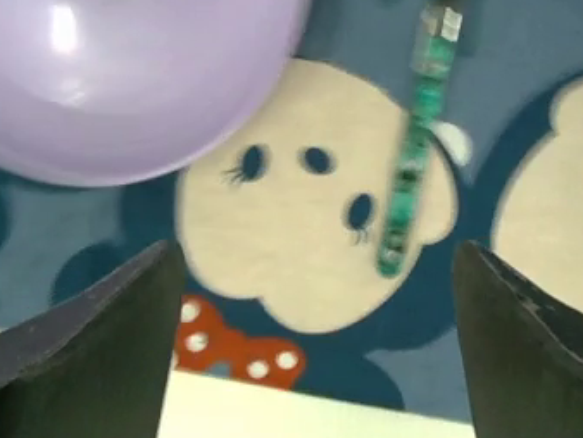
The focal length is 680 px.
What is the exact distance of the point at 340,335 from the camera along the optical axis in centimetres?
34.4

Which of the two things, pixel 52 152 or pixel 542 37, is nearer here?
pixel 542 37

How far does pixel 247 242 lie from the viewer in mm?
339

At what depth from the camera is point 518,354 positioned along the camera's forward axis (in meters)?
0.100

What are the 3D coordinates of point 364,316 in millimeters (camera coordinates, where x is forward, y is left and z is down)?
(339, -37, 48)

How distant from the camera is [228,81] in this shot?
311mm

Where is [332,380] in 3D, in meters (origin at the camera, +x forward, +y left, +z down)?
(0.352, -0.021, 0.082)

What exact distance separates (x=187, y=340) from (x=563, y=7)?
0.244 m

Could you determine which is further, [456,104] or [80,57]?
[80,57]

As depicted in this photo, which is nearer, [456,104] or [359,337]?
[456,104]

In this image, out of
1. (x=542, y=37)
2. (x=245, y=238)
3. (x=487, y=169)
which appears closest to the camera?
(x=542, y=37)

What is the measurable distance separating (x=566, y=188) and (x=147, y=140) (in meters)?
0.197

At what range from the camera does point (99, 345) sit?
0.321 feet

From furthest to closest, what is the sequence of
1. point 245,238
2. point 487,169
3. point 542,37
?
1. point 245,238
2. point 487,169
3. point 542,37

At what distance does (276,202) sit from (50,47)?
0.131m

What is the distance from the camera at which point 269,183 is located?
0.329 meters

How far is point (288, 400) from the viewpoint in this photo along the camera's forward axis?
36.0cm

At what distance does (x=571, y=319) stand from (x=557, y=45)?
0.735 ft

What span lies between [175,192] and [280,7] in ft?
0.346

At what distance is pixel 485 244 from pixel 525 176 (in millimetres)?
37

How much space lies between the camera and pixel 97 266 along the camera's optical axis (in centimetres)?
35.6

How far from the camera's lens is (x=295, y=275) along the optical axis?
1.114 feet

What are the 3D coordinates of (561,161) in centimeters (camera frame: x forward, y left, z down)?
(30.2, -12.4, -2.6)
